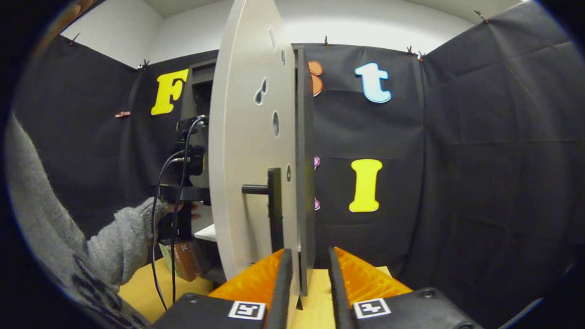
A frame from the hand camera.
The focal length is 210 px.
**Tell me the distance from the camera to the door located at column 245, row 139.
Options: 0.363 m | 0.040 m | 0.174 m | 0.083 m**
0.174 m

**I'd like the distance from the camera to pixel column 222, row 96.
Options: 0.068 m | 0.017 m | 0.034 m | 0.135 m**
0.135 m

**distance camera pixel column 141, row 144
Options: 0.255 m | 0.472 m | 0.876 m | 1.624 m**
0.876 m

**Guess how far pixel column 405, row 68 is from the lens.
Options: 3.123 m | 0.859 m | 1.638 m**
0.859 m

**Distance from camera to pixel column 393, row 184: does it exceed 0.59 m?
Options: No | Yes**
Yes

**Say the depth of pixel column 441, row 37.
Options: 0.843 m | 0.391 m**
0.843 m

